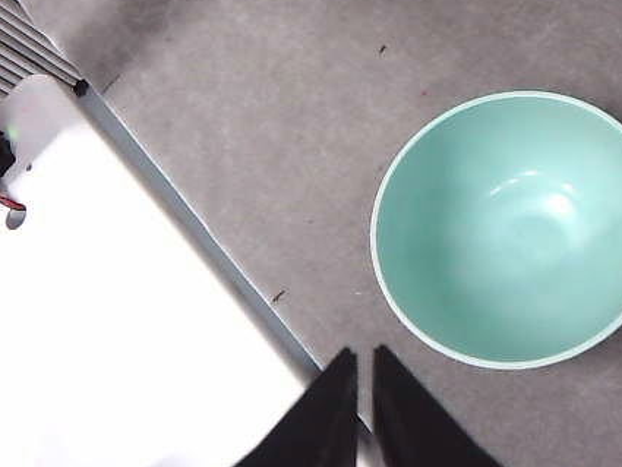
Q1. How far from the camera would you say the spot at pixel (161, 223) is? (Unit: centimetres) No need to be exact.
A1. 43 cm

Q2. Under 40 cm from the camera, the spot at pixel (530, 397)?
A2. yep

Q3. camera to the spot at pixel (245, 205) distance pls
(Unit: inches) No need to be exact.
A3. 16 in

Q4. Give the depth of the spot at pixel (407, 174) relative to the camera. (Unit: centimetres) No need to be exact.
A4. 31 cm

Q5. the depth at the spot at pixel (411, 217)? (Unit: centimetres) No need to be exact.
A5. 31 cm

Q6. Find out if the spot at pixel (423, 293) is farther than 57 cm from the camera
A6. nope

